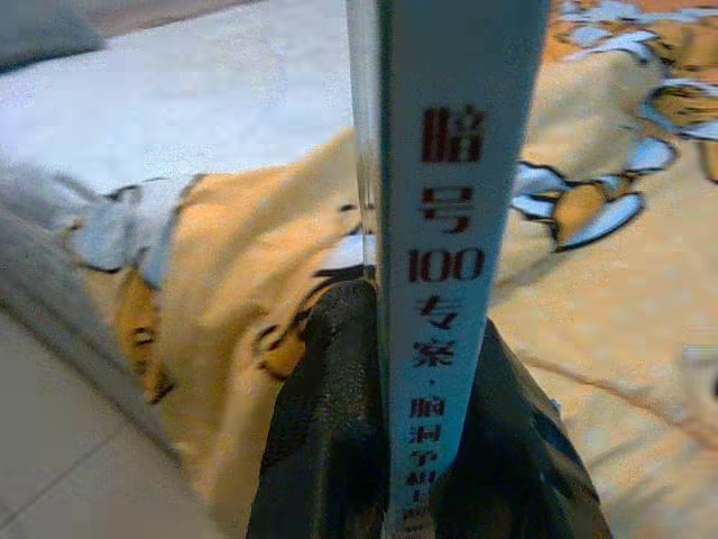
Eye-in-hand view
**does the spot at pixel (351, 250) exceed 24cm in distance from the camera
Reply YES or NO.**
YES

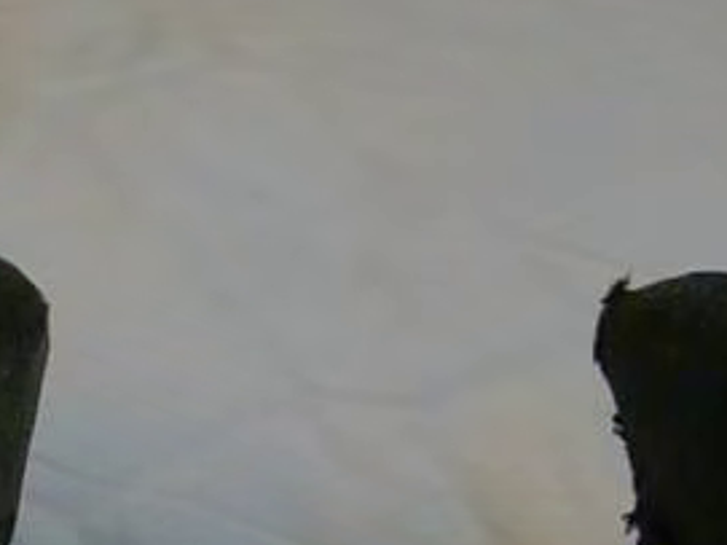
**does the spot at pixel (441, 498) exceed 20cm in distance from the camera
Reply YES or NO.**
YES

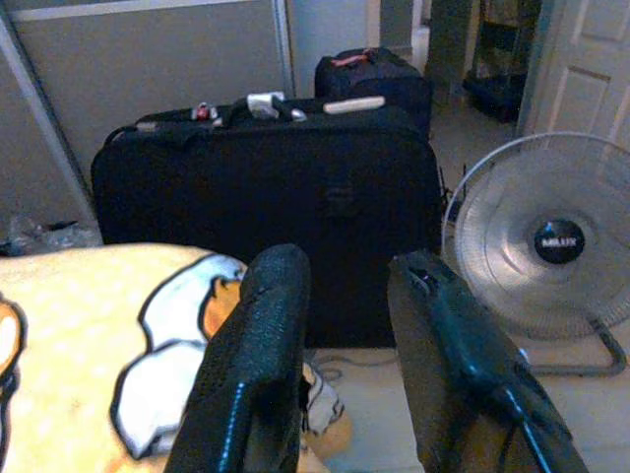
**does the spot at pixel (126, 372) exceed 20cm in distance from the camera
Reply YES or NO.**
YES

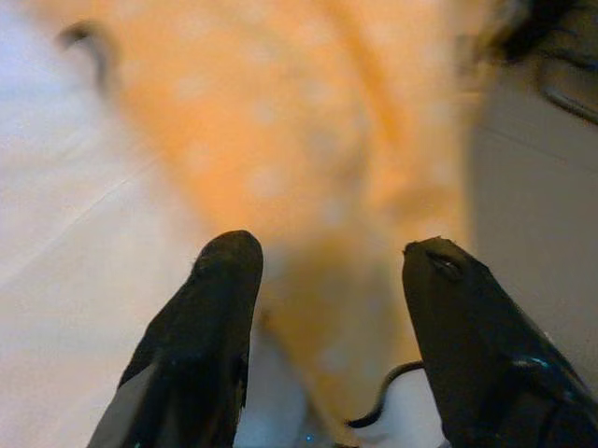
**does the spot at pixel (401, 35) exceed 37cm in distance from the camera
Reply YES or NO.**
NO

